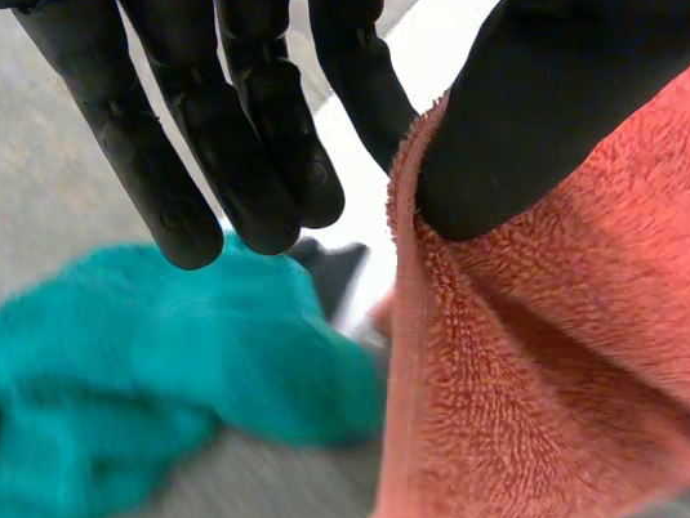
pixel (58,307) depth value: 0.230 m
pixel (200,398) z-depth: 0.214 m
pixel of the teal cloth: (107,373)
